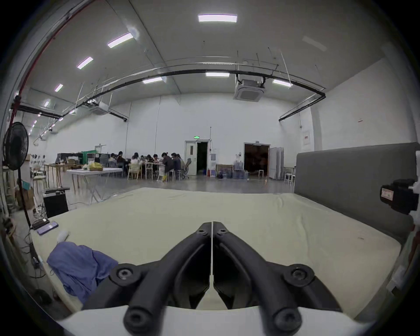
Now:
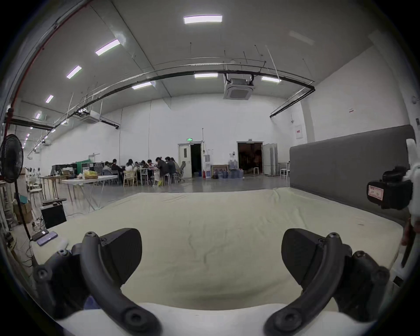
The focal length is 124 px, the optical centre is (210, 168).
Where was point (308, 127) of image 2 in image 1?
[317, 134]
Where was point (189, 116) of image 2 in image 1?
[198, 114]
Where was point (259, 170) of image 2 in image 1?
[264, 173]
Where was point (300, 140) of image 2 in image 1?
[308, 146]
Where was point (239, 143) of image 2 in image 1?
[246, 144]
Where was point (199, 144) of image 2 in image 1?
[206, 143]
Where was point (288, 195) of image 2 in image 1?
[292, 201]
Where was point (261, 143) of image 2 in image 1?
[268, 146]
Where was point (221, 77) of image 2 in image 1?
[232, 77]
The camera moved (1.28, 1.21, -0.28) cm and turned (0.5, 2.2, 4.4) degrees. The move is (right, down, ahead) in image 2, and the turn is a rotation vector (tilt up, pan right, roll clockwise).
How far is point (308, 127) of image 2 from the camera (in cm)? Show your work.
In image 1: (317, 134)
Lens distortion: too large to triangulate
Estimated depth ~ 588.0 cm
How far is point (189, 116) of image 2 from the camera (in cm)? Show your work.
In image 1: (198, 114)
Lens distortion: small
Corrected for the turn = (198, 114) rotated by (-0.5, -2.2, -4.4) degrees = (189, 116)
Shift in x = 189 - 189 = 0 px, too small to triangulate
Estimated depth ~ 713.3 cm
